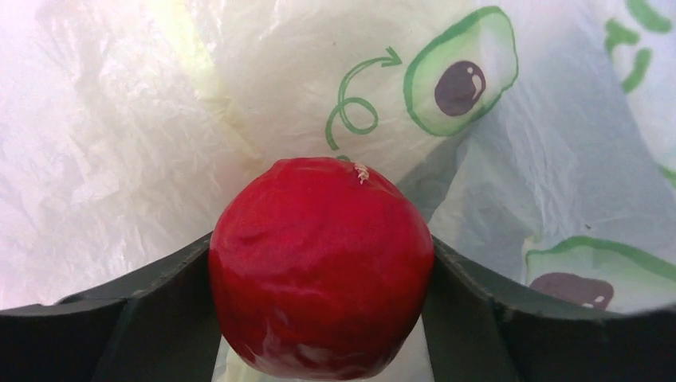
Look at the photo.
Q: Depth of the spot at pixel (x=473, y=204) from the viewer?
[a] 10 centimeters
[b] 17 centimeters
A: b
Q: I'd like the distance from the camera to the spot at pixel (x=123, y=153).
[a] 13 centimeters
[b] 25 centimeters
[c] 6 centimeters
A: a
Q: does the spot at pixel (x=306, y=240) exceed 20 centimeters in distance from the camera
[a] No
[b] Yes
A: a
Q: Can you tell how far the spot at pixel (x=261, y=130) is from the camera?
[a] 9 centimeters
[b] 30 centimeters
[c] 13 centimeters
[d] 20 centimeters
A: c
Q: please estimate depth for the spot at pixel (x=320, y=350)
[a] 71 centimeters
[b] 10 centimeters
[c] 19 centimeters
[d] 37 centimeters
A: b
Q: Give the depth of the spot at pixel (x=176, y=70) relative to the camera.
[a] 12 centimeters
[b] 5 centimeters
[c] 25 centimeters
[d] 3 centimeters
A: a
